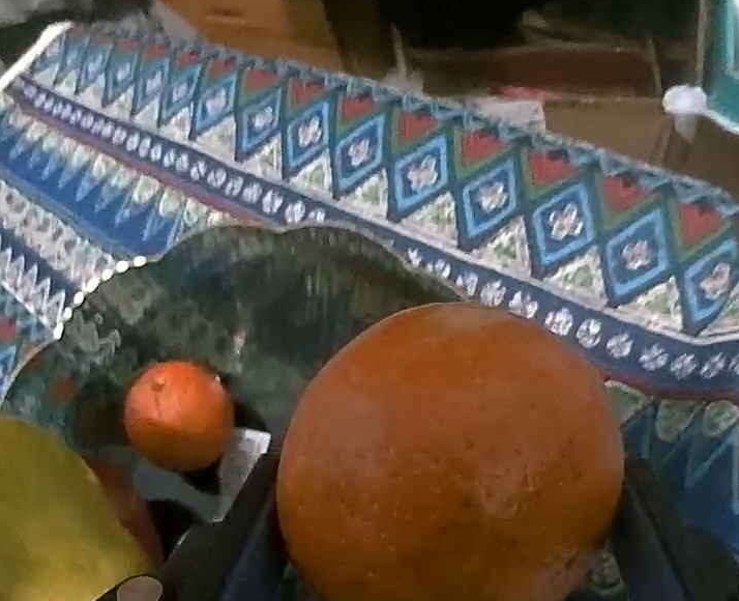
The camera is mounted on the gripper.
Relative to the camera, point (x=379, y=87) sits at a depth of 33.0 centimeters.
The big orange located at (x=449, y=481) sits 8.2 centimeters from the camera.
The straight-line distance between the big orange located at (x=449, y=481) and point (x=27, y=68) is 51.5 centimeters.
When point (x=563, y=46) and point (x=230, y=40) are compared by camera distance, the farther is point (x=230, y=40).
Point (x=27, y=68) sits 44.7 centimeters from the camera.
